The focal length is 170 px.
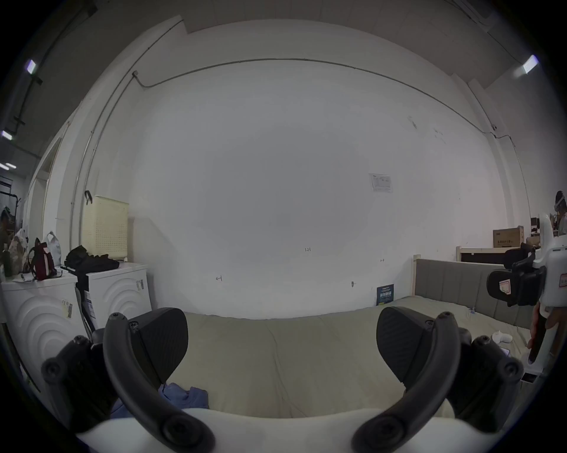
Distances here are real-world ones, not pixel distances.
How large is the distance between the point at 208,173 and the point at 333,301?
4.449 feet

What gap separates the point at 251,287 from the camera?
1111 millimetres

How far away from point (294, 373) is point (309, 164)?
1.290 meters

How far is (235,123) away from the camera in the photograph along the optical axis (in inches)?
48.75

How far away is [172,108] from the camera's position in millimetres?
1245

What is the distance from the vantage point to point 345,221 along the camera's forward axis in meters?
1.188

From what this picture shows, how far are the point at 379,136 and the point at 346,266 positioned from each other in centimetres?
124.7

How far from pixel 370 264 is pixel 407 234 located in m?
0.468

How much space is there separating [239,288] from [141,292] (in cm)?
76.3

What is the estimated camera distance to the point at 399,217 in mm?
1211

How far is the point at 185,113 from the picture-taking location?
1.240 metres

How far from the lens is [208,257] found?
44.28 inches

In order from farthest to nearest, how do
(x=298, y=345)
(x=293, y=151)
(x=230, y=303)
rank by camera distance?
(x=293, y=151) > (x=230, y=303) > (x=298, y=345)

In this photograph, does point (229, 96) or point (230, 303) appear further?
point (229, 96)

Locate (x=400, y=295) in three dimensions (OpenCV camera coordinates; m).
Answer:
(0.997, 0.585, 1.137)

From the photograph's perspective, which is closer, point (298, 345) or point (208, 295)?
point (298, 345)

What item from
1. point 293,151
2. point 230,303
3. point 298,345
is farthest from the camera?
point 293,151

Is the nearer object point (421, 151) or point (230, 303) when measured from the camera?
point (230, 303)

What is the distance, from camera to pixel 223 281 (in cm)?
111.0

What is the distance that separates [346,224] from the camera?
1186 millimetres

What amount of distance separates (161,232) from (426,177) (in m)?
2.533

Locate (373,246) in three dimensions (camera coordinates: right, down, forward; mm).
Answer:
(694, 150, 1178)

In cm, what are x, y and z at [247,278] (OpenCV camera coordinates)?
(-25.2, 35.7, 111.9)
